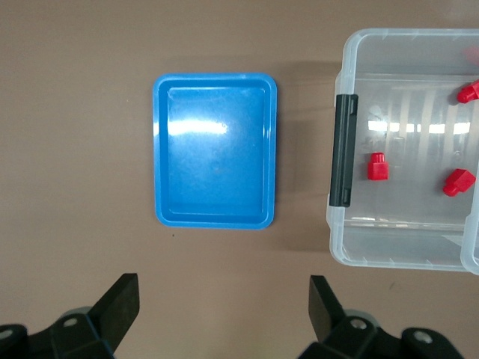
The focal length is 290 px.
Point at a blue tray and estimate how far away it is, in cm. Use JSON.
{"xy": [215, 119], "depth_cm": 64.1}
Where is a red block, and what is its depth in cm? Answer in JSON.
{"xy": [461, 179], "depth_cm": 59.1}
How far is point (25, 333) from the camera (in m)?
0.107
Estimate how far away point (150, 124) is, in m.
0.652
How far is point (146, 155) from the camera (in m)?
0.663
